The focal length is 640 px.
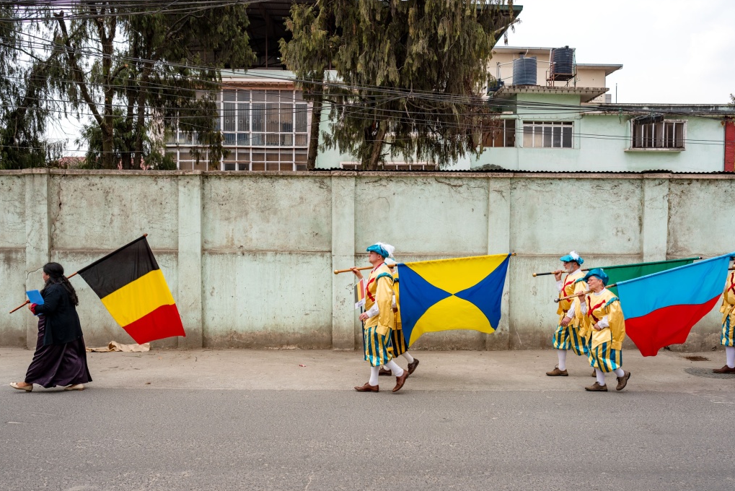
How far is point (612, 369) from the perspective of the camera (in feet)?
24.1

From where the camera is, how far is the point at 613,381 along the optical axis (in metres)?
8.18

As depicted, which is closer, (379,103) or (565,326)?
(565,326)

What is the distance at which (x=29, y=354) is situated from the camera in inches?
383

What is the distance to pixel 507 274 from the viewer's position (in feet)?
33.9

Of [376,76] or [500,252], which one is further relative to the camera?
[376,76]

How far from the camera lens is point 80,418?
6219 millimetres

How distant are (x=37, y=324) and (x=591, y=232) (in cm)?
895

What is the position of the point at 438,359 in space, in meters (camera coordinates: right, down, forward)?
(1.06, 1.69, 9.45)

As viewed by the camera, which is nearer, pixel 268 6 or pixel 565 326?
pixel 565 326

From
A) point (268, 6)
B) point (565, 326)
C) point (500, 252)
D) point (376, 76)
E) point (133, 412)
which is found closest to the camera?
point (133, 412)

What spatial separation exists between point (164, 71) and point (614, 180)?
40.8 ft

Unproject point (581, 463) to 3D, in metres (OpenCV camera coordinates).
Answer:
(1.66, 1.69, 4.95)

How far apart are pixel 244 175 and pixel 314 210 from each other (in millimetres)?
1219

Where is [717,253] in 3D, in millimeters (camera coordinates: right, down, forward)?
(5636, 133, 10270)

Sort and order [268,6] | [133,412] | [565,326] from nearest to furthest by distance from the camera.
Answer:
[133,412], [565,326], [268,6]

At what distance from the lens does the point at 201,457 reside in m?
5.06

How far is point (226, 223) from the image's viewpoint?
10.2 meters

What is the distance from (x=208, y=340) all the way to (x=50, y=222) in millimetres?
3107

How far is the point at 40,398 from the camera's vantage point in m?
7.09

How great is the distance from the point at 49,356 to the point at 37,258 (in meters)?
3.24

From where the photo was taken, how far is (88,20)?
16.2 metres

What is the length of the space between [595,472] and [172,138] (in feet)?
53.7
